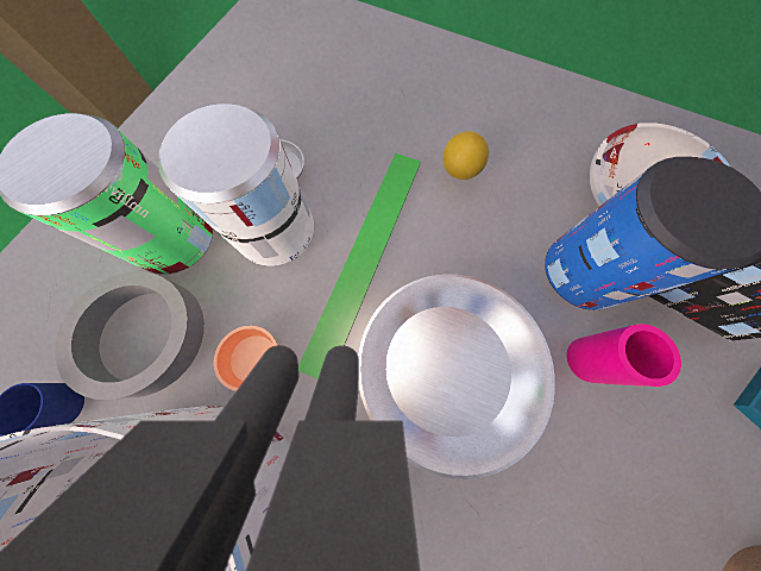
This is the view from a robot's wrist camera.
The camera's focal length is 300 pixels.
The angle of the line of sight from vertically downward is 17°.
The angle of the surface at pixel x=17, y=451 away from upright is 0°.
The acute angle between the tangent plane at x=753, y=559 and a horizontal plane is 85°.
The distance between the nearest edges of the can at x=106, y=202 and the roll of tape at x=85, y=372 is 0.5 cm.
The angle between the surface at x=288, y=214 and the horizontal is 90°.
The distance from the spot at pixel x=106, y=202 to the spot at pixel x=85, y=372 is 13.7 cm.
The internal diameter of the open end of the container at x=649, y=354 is 3.1 cm.
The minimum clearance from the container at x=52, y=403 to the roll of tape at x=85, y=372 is 1.0 cm.
